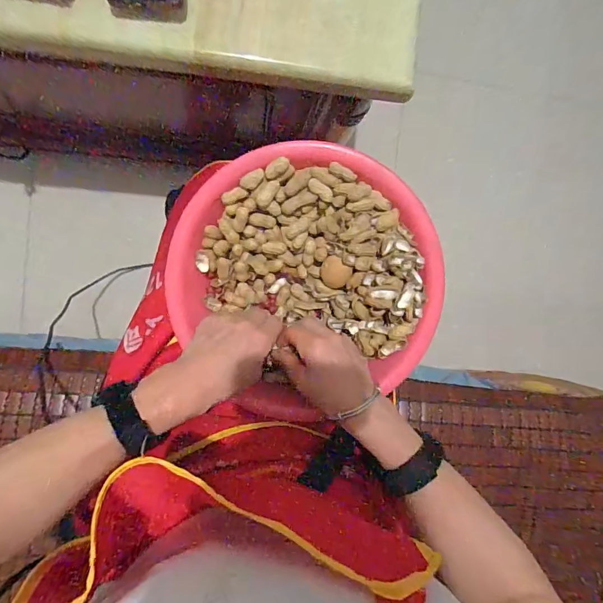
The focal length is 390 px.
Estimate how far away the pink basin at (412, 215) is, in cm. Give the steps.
Edges: (163, 281), (445, 281)
True size ≈ 29.5 cm
Apparent size = 445 - 163 = 282 px
Distance from the camera = focal length · true size / apparent size = 390 · 29.5 / 282 = 40.8 cm
